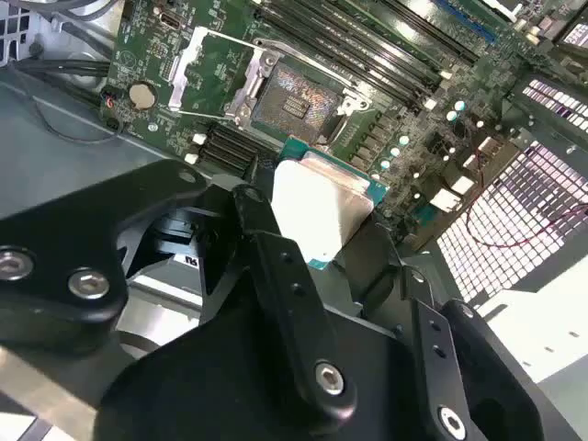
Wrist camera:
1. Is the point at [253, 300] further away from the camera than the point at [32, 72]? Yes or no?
no
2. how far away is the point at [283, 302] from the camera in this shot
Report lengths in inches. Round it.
3 in
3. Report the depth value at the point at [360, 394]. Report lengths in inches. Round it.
3 in
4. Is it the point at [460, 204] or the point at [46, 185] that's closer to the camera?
the point at [46, 185]
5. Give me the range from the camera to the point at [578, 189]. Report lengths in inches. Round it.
9 in
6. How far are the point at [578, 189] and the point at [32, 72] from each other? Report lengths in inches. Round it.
16 in
